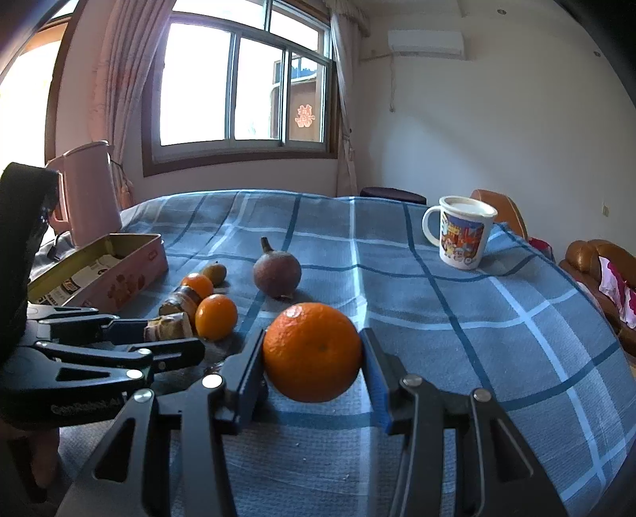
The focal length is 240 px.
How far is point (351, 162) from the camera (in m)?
2.302
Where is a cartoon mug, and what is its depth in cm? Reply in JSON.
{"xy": [467, 219], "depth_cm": 28.2}
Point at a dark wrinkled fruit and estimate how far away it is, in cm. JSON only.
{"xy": [277, 270], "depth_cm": 23.1}
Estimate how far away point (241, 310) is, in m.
0.225
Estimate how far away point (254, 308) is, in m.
0.229
